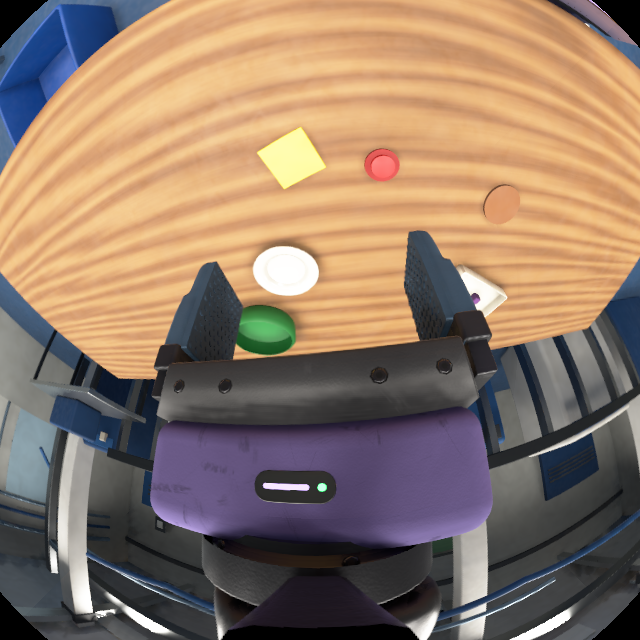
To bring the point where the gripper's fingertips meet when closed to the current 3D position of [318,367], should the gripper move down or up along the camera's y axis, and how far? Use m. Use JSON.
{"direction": "down", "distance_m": 0.038}

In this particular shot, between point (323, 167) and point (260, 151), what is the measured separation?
89 millimetres

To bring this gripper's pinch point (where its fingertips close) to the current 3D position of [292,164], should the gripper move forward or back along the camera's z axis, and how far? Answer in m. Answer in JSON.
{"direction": "forward", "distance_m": 0.170}

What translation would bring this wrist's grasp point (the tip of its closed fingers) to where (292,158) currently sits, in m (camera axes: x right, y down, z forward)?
(-0.034, -0.192, 0.163)

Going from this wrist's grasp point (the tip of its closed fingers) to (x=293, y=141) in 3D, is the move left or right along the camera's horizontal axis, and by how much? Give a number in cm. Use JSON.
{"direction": "left", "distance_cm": 3.2}

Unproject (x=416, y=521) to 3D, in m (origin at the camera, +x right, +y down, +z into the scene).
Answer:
(0.021, 0.043, 0.039)

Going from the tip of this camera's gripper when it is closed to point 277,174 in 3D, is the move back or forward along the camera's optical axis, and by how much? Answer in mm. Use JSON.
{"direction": "forward", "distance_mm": 181}

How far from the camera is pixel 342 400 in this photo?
0.198 feet

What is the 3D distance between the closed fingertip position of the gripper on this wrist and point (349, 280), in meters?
0.366

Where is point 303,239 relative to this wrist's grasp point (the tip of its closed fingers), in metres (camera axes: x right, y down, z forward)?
(-0.025, -0.110, 0.279)

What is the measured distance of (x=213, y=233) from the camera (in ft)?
1.272

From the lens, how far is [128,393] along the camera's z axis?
2.150m

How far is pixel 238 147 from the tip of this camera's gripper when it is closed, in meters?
0.277

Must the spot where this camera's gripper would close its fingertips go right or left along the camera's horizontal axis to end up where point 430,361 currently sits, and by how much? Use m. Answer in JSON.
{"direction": "right", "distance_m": 0.032}

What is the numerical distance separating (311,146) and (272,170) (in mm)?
64

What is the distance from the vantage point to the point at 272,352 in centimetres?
63.4

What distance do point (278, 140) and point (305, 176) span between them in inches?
2.58

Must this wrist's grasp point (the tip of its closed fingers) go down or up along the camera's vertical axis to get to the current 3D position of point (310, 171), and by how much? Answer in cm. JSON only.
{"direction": "up", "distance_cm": 18.0}

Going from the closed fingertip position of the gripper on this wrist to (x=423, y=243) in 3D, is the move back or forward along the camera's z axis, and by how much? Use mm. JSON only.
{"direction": "back", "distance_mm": 29}

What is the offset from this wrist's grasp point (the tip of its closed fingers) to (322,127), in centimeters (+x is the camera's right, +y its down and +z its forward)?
(0.6, -22.2, 13.1)
